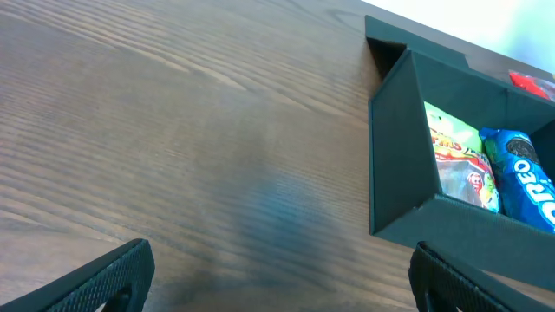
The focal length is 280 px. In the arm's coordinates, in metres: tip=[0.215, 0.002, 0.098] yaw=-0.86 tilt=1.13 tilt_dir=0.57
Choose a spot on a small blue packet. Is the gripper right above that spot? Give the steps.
Small blue packet: at (525, 185)
Spot straight below the gripper: (229, 308)
Error right in the picture: about 0.272 m
Error up in the picture: about 0.114 m
Picture right, in the arm's axes = (cos(yaw), sin(yaw)) = (cos(-0.86), sin(-0.86)) = (0.652, -0.758)
Picture up, in the arm's axes = (-sin(yaw), cos(yaw)) = (0.758, 0.652)
Move = error right * picture right + error up * picture up = 0.272 * (0.652, -0.758) + 0.114 * (0.758, 0.652) = (0.264, -0.132) m
Target = tip + move = (0.215, 0.002) + (0.264, -0.132) = (0.479, -0.130) m
Distance to move = sqrt(0.264^2 + (-0.132)^2) = 0.295 m
Lined up (within 0.02 m)? 0.295 >= 0.02, so no
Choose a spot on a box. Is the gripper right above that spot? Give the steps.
Box: at (417, 215)
Spot straight below the gripper: (229, 308)
Error right in the picture: about 0.120 m
Error up in the picture: about 0.059 m
Picture right, in the arm's axes = (cos(yaw), sin(yaw)) = (cos(-0.86), sin(-0.86)) = (0.652, -0.758)
Picture up, in the arm's axes = (-sin(yaw), cos(yaw)) = (0.758, 0.652)
Move = error right * picture right + error up * picture up = 0.120 * (0.652, -0.758) + 0.059 * (0.758, 0.652) = (0.123, -0.052) m
Target = tip + move = (0.215, 0.002) + (0.123, -0.052) = (0.338, -0.050) m
Distance to move = sqrt(0.123^2 + (-0.052)^2) = 0.134 m
Lined up (within 0.02 m)? 0.134 >= 0.02, so no
